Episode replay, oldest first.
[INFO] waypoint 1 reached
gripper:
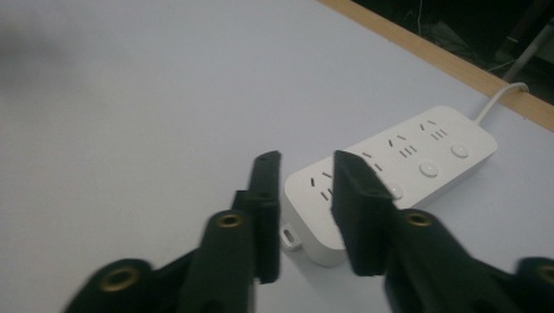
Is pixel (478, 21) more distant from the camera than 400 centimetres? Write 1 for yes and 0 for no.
0
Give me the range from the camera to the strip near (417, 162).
Approximately 23 centimetres.
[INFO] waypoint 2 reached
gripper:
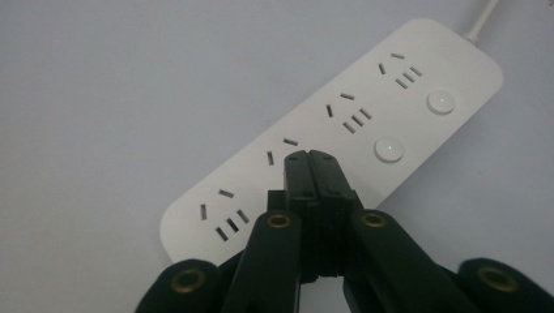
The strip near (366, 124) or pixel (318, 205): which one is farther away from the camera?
The strip near (366, 124).
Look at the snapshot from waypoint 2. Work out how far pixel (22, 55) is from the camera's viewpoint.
Approximately 21 centimetres.
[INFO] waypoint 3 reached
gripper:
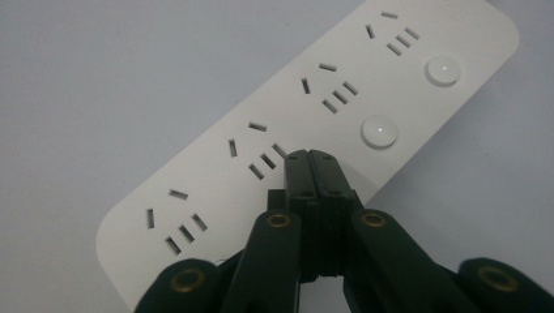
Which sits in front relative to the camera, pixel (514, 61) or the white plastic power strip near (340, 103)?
The white plastic power strip near (340, 103).
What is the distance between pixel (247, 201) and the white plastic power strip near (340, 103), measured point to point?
Approximately 6 centimetres.
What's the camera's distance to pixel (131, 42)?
Approximately 17 centimetres.
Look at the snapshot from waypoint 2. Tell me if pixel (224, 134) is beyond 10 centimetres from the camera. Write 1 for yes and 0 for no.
1
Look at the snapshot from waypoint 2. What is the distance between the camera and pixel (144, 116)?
Approximately 19 centimetres.
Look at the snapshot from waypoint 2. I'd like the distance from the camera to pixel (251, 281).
Approximately 5 centimetres.
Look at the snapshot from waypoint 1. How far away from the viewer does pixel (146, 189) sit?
Approximately 23 centimetres.
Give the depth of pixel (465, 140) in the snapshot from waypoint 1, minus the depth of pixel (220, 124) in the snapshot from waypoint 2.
6 centimetres.
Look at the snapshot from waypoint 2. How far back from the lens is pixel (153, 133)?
Approximately 19 centimetres.
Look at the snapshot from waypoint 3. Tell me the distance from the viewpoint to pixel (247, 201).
Approximately 11 centimetres.
